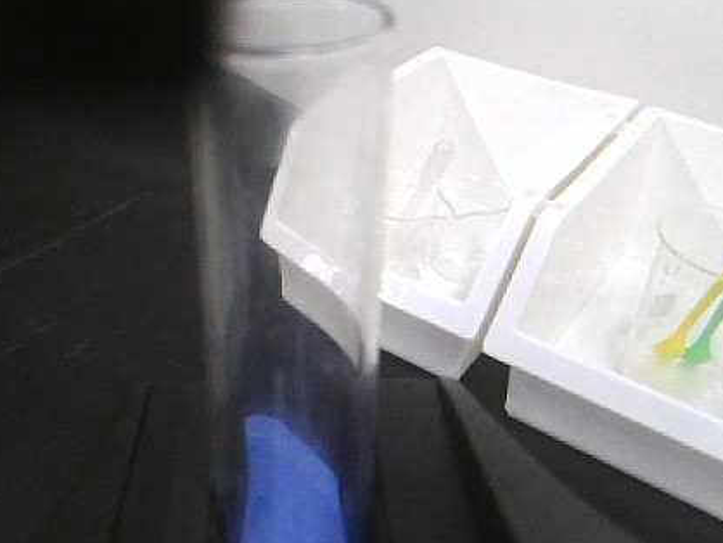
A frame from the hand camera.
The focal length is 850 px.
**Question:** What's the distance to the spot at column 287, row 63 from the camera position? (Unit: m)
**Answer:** 0.101

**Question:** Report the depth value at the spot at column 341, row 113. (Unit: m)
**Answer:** 0.122

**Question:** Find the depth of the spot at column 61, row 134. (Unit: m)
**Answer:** 0.759

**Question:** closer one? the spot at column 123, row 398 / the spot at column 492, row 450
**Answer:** spot at column 492, row 450

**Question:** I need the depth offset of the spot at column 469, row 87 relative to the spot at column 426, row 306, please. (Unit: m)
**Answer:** 0.181

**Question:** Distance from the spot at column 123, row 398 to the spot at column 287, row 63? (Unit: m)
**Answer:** 0.415

